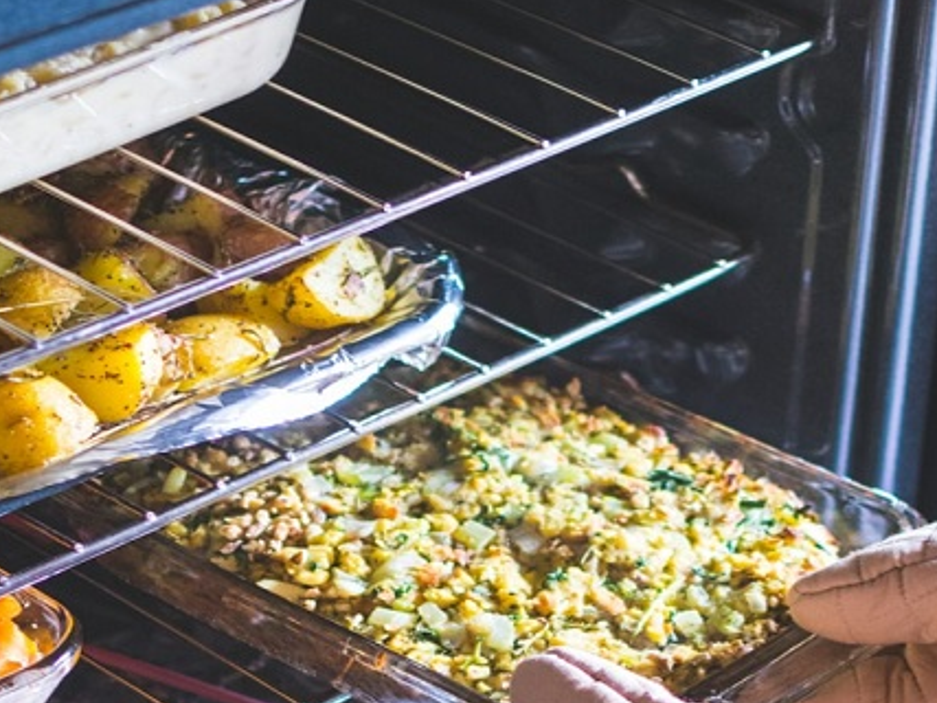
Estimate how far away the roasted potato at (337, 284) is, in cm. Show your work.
Edges: (283, 316), (382, 266)
Real size ≈ 6.4 cm
Size in the image = sqrt((382 - 283)^2 + (316 - 266)^2) = 111 px
Focal length ≈ 2560 px
Distance = focal length * real size / size in the image = 2560 * 6.4 / 111 = 147.6 cm
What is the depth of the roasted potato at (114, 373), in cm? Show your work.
Edges: (56, 379), (169, 337)
Real size ≈ 6.4 cm
Size in the image = sqrt((169 - 56)^2 + (379 - 337)^2) = 121 px
Distance = focal length * real size / size in the image = 2560 * 6.4 / 121 = 135.4 cm
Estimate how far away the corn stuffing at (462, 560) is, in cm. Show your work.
Edges: (172, 530), (837, 551)
Real size ≈ 38.9 cm
Size in the image = sqrt((837 - 172)^2 + (551 - 530)^2) = 665 px
Distance = focal length * real size / size in the image = 2560 * 38.9 / 665 = 149.8 cm
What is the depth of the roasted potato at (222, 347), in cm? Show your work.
Edges: (171, 353), (281, 346)
Real size ≈ 6.2 cm
Size in the image = sqrt((281 - 171)^2 + (353 - 346)^2) = 110 px
Distance = focal length * real size / size in the image = 2560 * 6.2 / 110 = 144.3 cm
